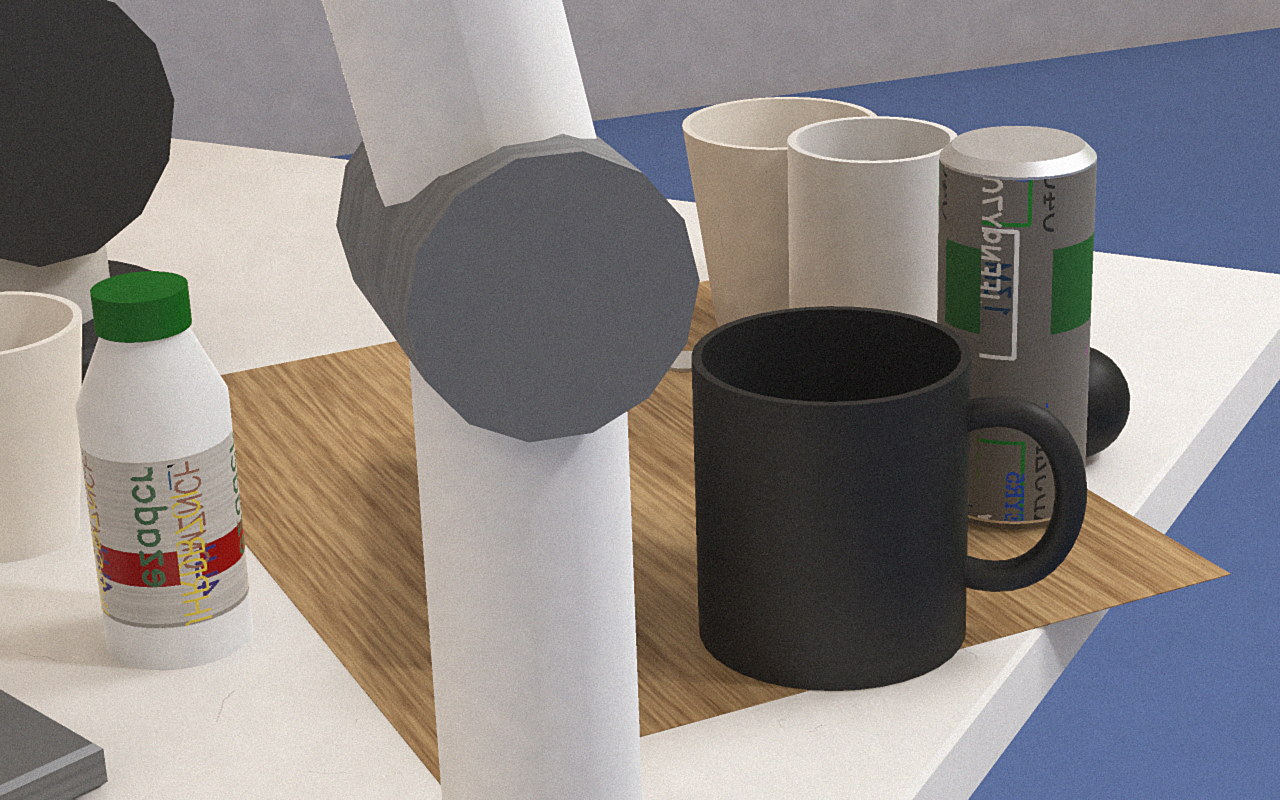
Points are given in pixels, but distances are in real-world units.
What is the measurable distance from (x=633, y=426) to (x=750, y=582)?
0.21 metres

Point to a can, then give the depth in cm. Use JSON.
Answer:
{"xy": [1018, 298], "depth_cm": 81.2}

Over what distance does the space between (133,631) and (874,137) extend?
1.241 feet

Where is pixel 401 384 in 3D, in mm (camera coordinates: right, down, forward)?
(-99, -6, 998)

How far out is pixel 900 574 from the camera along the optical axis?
0.73 m

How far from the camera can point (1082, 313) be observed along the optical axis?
2.705ft

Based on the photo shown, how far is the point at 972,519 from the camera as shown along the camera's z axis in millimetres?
849

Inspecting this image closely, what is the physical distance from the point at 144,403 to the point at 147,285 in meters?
0.04

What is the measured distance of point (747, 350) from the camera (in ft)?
2.57

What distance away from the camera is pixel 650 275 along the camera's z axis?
504 millimetres

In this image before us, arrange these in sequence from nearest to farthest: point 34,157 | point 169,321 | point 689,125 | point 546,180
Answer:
point 546,180 < point 169,321 < point 34,157 < point 689,125

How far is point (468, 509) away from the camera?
52.9 cm

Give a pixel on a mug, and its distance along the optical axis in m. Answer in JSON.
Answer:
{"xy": [850, 495], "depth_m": 0.719}

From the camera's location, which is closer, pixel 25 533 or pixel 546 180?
pixel 546 180

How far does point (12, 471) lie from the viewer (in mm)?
836

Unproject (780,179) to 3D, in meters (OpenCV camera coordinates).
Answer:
(0.058, -0.091, 0.990)

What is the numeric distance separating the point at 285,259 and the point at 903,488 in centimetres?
51.0

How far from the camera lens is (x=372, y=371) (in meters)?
1.01

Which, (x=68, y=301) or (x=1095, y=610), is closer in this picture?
(x=1095, y=610)
